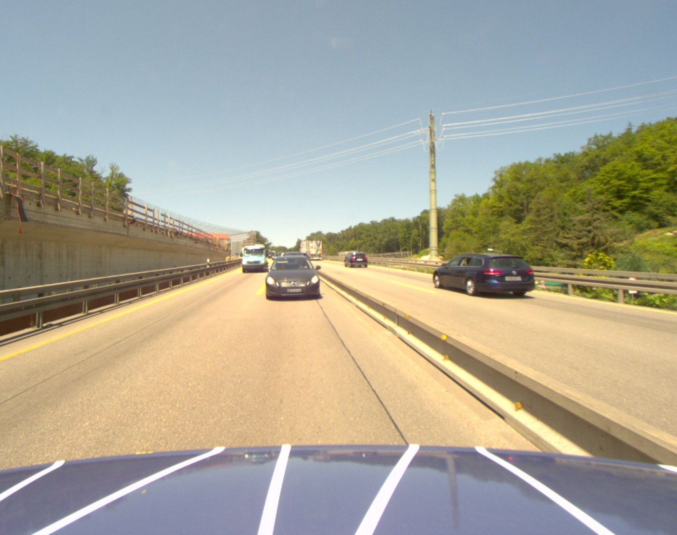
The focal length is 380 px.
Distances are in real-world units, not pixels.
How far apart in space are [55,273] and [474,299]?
56.3 ft

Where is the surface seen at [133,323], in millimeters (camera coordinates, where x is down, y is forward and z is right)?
(1398, 8764, -5151)

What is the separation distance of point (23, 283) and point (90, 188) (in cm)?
525

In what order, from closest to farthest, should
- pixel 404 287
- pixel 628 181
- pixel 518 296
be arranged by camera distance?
1. pixel 518 296
2. pixel 404 287
3. pixel 628 181

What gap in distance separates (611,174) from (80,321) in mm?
91002

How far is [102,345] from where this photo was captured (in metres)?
6.68

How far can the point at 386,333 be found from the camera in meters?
7.44

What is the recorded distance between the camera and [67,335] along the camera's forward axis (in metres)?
7.56

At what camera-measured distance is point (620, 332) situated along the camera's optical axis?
838 cm

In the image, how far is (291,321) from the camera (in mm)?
9121

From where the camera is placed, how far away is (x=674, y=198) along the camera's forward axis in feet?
236

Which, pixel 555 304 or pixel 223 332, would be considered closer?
pixel 223 332

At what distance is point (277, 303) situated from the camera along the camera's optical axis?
40.8ft

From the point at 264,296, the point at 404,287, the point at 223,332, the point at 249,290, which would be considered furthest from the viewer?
the point at 404,287

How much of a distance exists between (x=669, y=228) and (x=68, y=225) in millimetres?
84762

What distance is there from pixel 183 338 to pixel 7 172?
30.9 feet

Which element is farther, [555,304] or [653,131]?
[653,131]

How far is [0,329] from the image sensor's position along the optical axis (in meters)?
6.29

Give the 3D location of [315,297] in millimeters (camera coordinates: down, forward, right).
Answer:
(1027, 13103, -940)

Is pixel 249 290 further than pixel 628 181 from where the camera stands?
No

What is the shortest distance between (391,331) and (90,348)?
570 cm

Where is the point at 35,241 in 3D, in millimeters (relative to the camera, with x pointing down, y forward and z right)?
(-1019, 13619, -12275)

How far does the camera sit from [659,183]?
256 feet
